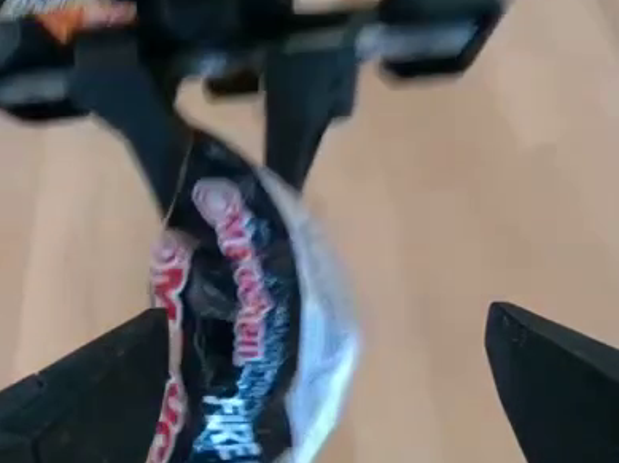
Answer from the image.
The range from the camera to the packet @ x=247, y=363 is 12.7 cm.
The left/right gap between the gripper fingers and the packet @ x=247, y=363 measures 1.7 cm left.
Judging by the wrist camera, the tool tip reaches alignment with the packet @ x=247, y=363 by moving down.
